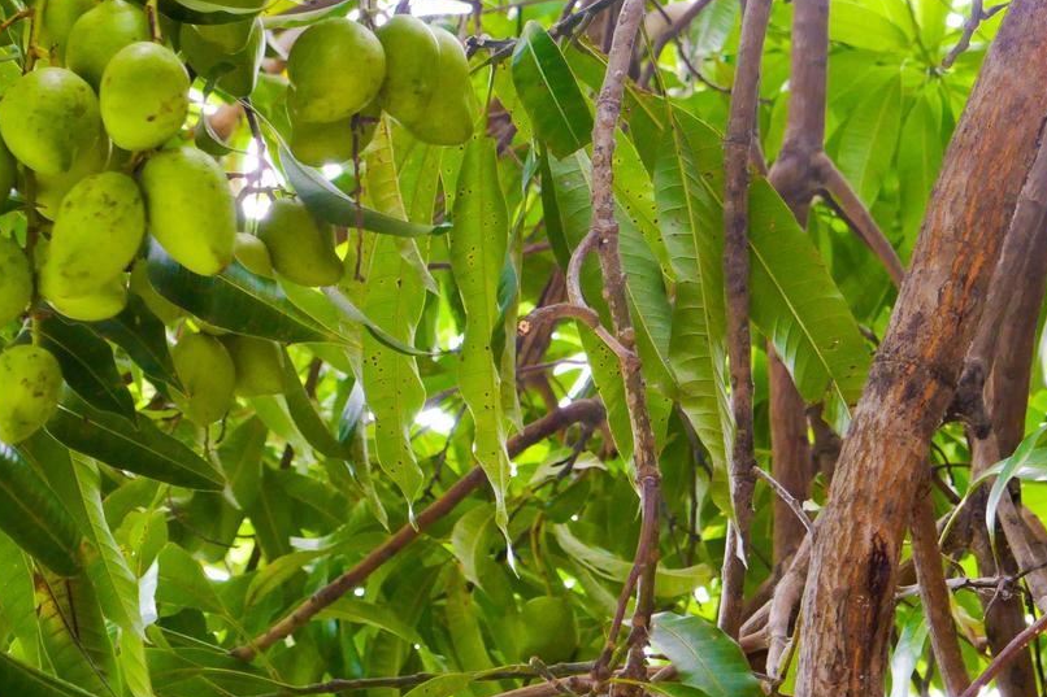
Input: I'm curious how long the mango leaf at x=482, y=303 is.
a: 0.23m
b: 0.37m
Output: a
